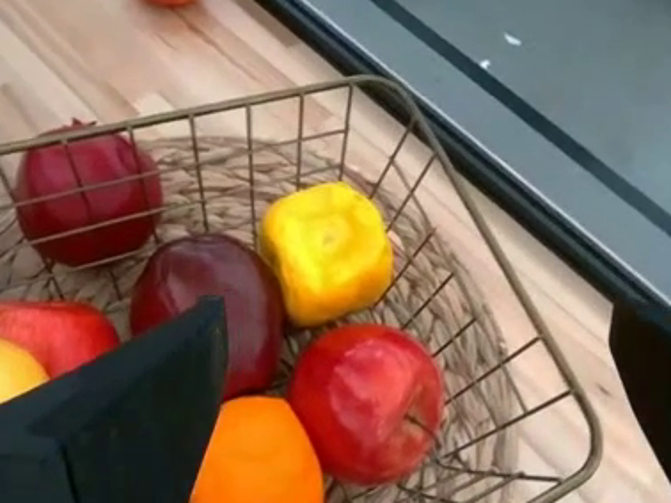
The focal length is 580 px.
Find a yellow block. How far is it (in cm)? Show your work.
Location: (323, 249)
Edge pixels: (303, 190), (352, 312)
Size in the image = sqrt((352 - 303)^2 + (312 - 190)^2) = 131 px
True size: about 7.3 cm
Distance = focal length * true size / size in the image = 580 * 7.3 / 131 = 32.3 cm
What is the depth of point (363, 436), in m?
0.270
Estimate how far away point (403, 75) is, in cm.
164.8
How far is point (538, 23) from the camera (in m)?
1.891
